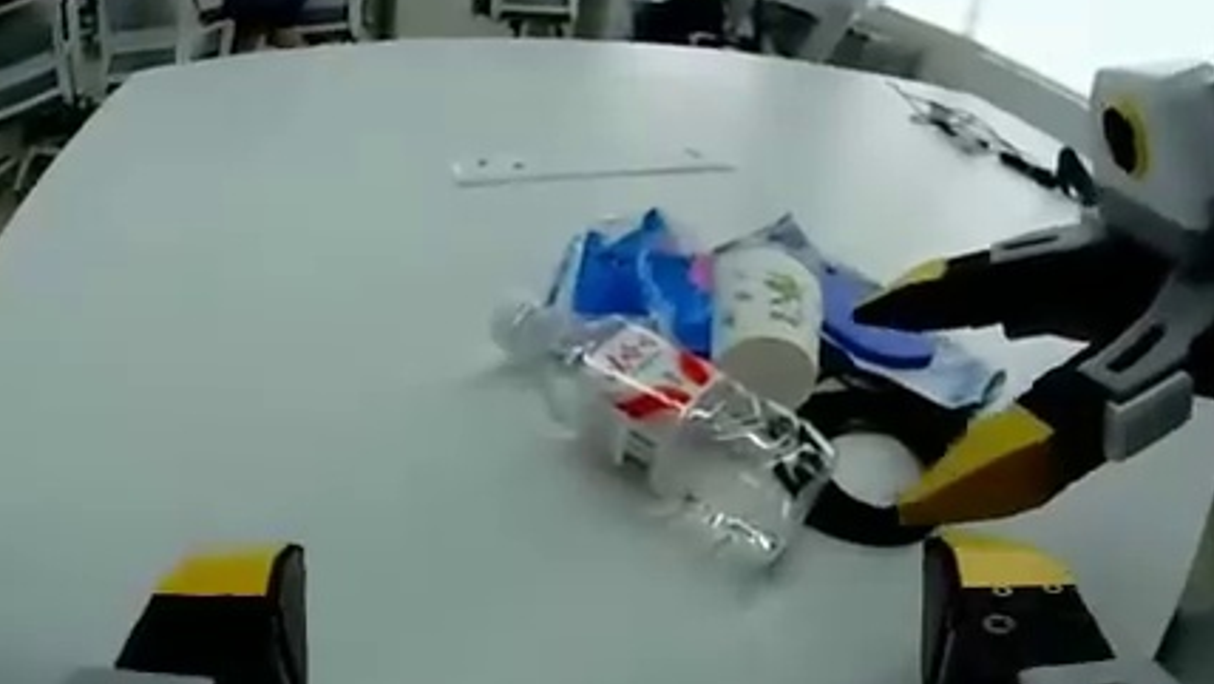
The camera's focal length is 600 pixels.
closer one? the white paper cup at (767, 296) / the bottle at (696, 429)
Looks like the bottle.

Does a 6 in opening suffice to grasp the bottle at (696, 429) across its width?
yep

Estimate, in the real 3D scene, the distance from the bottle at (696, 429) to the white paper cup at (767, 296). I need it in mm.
I'd say 96 mm.

